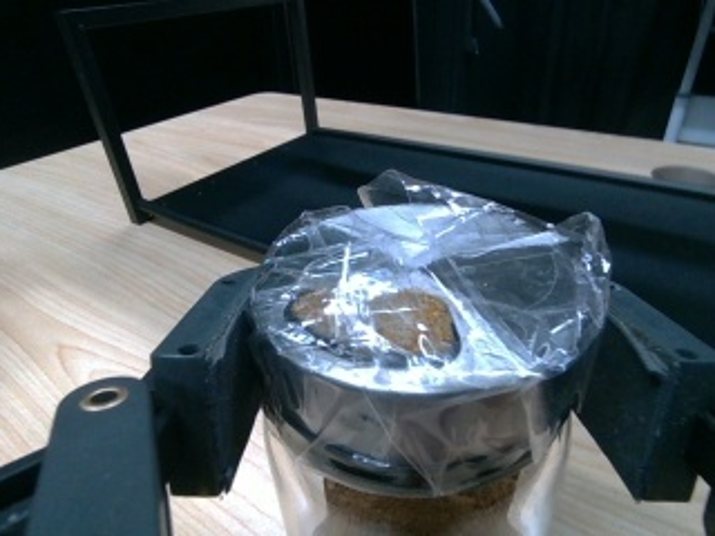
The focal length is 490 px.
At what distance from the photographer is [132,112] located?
122.5 centimetres

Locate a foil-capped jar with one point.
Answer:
(423, 324)

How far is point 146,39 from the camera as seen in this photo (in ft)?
3.88

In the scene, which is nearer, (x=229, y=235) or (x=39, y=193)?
(x=229, y=235)

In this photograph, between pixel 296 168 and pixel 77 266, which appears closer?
pixel 77 266

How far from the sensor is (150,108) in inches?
49.24

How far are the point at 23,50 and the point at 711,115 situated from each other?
1.64 m

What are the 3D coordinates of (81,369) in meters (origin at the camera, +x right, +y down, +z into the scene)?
(-0.088, 0.033, 0.157)

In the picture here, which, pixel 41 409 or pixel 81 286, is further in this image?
pixel 81 286

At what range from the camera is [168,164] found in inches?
13.70

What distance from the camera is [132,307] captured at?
184 mm

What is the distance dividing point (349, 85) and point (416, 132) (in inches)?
48.12

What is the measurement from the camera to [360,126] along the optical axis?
0.41 metres

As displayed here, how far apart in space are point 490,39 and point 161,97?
977 mm

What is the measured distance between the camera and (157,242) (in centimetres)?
22.7

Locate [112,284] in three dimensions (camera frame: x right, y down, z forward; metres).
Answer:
(-0.098, 0.007, 0.197)

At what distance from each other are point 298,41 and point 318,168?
0.11 meters

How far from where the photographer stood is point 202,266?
0.21m
